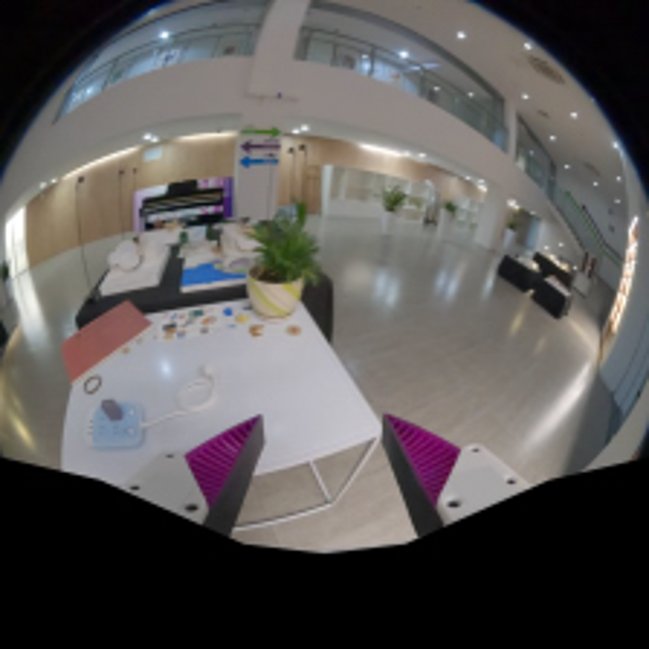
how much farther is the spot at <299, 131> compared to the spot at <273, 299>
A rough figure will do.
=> 3.2 meters.
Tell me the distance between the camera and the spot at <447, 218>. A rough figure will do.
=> 5.9 meters.
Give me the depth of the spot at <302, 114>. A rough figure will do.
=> 2.7 meters.
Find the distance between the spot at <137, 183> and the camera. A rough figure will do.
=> 3.5 meters.
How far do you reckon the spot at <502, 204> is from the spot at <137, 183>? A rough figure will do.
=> 9.4 meters.
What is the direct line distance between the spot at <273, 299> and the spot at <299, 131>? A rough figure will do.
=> 4.9 meters.
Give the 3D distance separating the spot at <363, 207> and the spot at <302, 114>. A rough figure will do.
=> 3.6 meters.
